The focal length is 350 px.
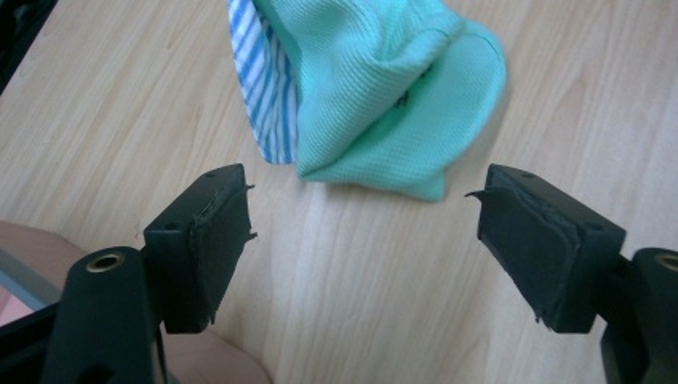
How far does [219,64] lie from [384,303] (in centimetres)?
21.0

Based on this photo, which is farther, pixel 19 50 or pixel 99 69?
pixel 19 50

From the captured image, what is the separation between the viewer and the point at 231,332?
8.06 inches

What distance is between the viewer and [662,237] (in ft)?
0.51

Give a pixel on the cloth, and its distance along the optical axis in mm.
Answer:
[376, 88], 153 mm

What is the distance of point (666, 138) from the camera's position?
164 millimetres

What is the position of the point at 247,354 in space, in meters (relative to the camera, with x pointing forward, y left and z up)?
(0.197, 0.052, -0.093)

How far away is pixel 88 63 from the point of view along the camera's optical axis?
0.32m

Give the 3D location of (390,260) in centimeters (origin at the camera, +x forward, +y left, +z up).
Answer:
(18.8, -2.9, -3.7)

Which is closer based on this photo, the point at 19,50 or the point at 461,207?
the point at 461,207

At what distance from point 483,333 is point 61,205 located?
0.32 metres

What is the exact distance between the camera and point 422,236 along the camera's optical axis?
0.19 metres

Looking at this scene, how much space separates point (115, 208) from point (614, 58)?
0.33 meters

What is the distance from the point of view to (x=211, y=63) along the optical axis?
268 mm

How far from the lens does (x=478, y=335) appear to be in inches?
6.57

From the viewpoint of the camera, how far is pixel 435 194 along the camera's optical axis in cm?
18.2

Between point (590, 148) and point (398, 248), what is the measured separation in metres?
0.11

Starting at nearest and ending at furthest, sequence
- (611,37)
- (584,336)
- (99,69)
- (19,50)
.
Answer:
(584,336) → (611,37) → (99,69) → (19,50)
